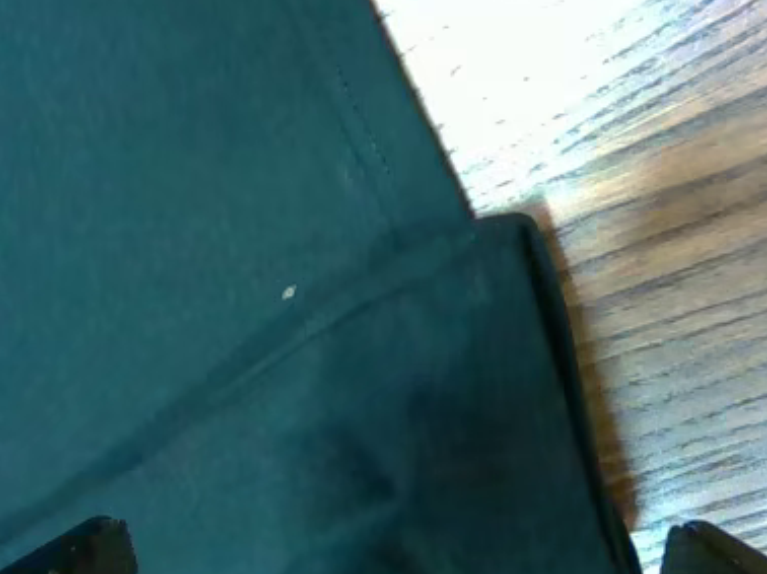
(1) Advance the TCP 200 mm along its approach direction: would it remain short of the garment @ 143,303?
Solution: No
(2) how far is the garment @ 143,303 off the gripper centerline, left or right (mm)? No need to be exact. Number only. Count right as positive.
Solution: -70
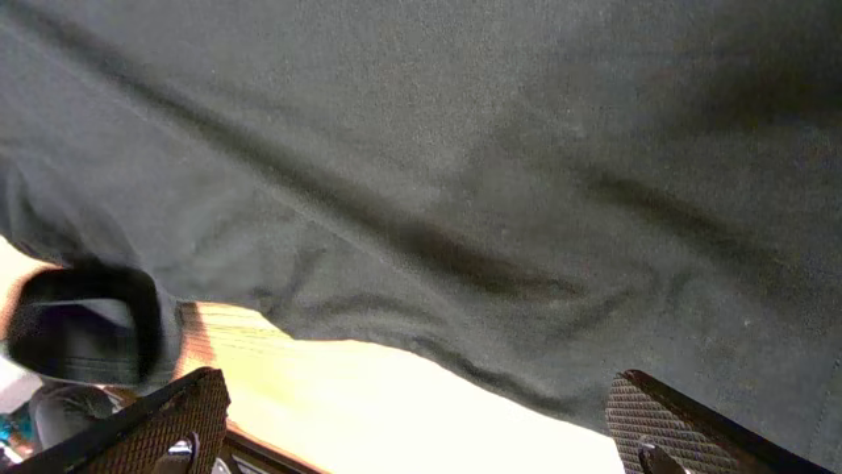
(3) Advance the TCP 100 mm along its approach direction: would it remain short of the dark cloth @ 507,186?
Solution: No
(4) how far is the dark cloth @ 507,186 off the gripper centerline, left or right (mm)? No need to be exact. Number only. Count right as positive.
Solution: 33
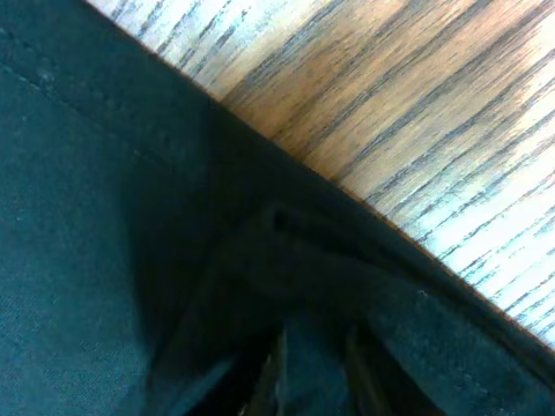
(5) how far is the garment @ 153,242 off the gripper centerline, left or right (mm)? No need to be exact. Number only. Positive means right.
Solution: -37
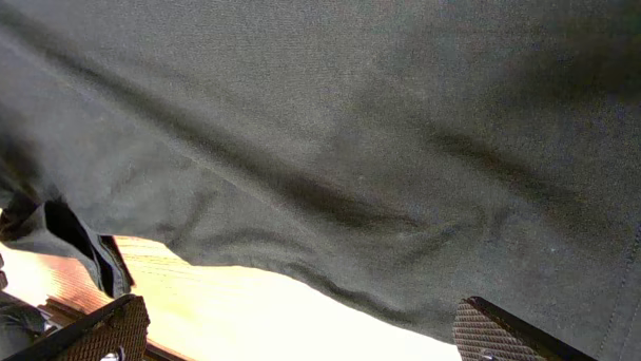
(6) how far is the garment @ 377,148 off the gripper centerline, left or right (mm)? No need to be exact. Number only. Positive means right.
Solution: 35
